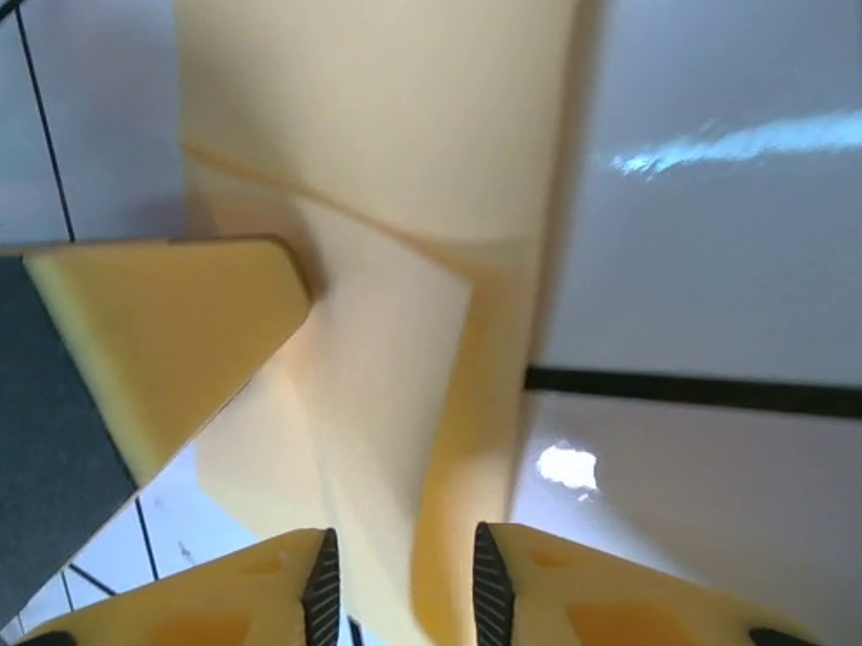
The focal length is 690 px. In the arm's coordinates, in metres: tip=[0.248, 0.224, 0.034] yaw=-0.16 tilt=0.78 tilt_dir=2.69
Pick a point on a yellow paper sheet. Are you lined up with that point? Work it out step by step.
Yellow paper sheet: pixel (376, 33)
Going straight down, the gripper lands at: (509, 492)
Offset right in the image ≈ -0.024 m
Offset up in the image ≈ 0.072 m
Image right, in the arm's axes = (cos(yaw), sin(yaw)) = (cos(-0.16), sin(-0.16)) = (0.987, -0.159)
Image up, in the arm's axes = (-sin(yaw), cos(yaw)) = (0.159, 0.987)
Move = offset right × image right + offset up × image up = -0.024 × (0.987, -0.159) + 0.072 × (0.159, 0.987) = (-0.012, 0.075) m
Goal = tip + move = (0.248, 0.224) + (-0.012, 0.075) = (0.236, 0.299) m
Length of the move = √((-0.012)² + 0.075²) = 0.076 m
Lined up (within 0.02 m)? 0.076 ≥ 0.02, so no
